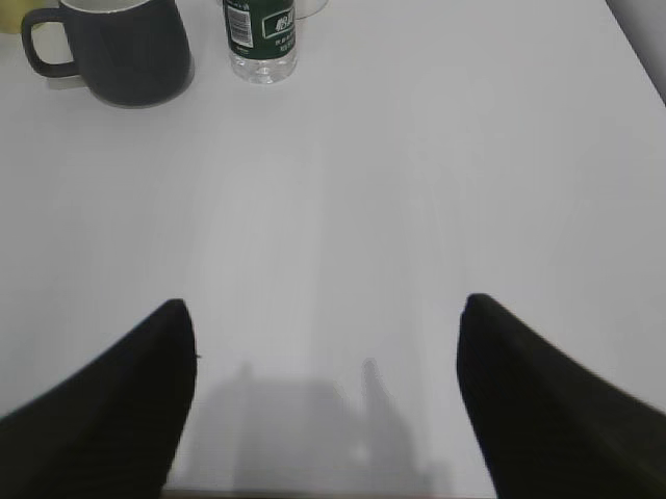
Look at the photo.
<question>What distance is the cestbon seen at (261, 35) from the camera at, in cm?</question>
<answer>I'd estimate 39.3 centimeters.</answer>
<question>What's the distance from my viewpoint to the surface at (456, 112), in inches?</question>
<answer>Its depth is about 15.9 inches.</answer>
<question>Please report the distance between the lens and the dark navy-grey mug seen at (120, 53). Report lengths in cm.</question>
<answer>I'd estimate 36.0 centimeters.</answer>
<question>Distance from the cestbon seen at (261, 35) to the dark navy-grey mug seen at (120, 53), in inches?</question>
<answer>Straight line: 4.0 inches.</answer>
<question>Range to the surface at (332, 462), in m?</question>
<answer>Roughly 0.251 meters from the viewpoint.</answer>
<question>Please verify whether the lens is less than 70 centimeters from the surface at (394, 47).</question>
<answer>yes</answer>
